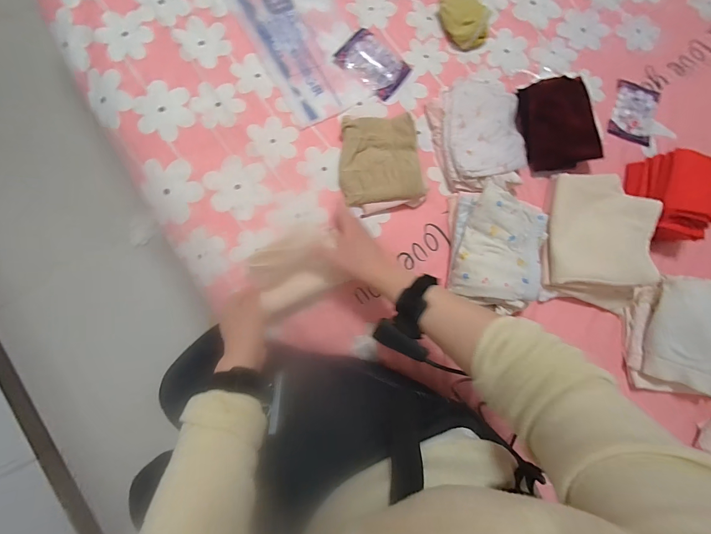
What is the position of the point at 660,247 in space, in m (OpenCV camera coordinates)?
(0.507, -0.033, 0.541)

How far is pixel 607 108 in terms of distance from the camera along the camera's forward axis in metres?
0.576

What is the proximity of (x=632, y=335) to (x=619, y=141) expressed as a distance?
1.073 feet

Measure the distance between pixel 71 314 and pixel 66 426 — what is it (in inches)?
12.05

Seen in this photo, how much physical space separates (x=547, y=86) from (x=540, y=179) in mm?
148

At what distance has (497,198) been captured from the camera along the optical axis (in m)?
0.464

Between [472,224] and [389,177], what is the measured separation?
14.3 cm

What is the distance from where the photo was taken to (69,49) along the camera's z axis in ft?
1.783

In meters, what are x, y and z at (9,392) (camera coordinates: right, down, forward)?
(-0.882, 0.320, 0.880)

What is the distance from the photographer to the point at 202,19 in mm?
542

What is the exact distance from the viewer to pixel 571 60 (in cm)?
57.2

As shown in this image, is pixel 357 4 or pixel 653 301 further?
pixel 357 4

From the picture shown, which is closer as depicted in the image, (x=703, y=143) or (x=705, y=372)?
(x=705, y=372)

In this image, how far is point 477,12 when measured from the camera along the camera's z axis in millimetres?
540

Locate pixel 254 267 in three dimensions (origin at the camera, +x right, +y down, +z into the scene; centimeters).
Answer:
(-13.4, 0.0, 44.7)

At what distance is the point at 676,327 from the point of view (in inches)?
18.72

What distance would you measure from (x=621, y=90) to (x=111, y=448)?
1.473 meters

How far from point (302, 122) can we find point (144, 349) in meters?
0.892

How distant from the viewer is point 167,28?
1.773ft

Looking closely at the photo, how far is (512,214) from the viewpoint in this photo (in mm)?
472

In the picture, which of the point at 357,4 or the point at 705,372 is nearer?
the point at 705,372
